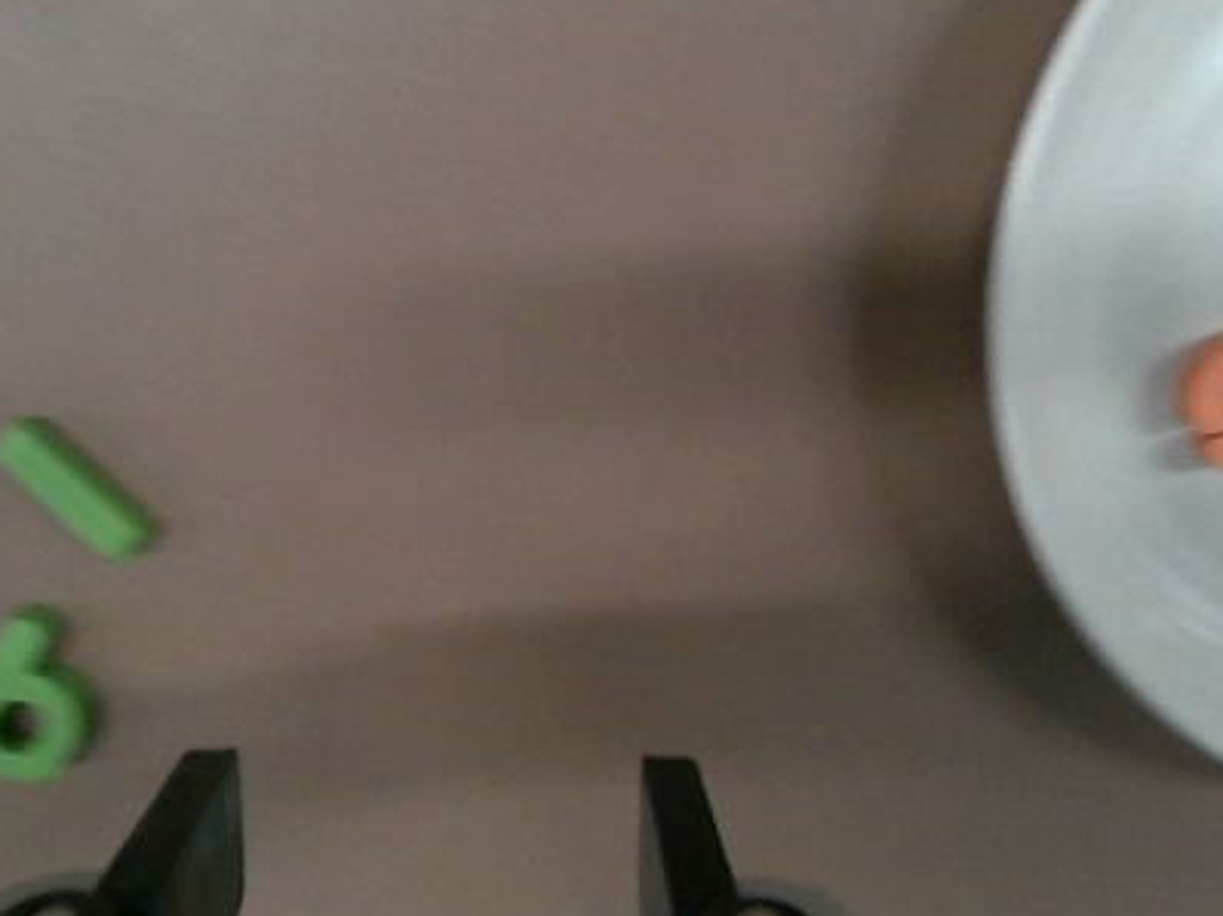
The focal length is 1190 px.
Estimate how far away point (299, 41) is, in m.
0.213
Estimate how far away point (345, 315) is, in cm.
22.3
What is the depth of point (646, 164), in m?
0.216
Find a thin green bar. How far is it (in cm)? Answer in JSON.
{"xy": [47, 465], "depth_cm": 22.2}
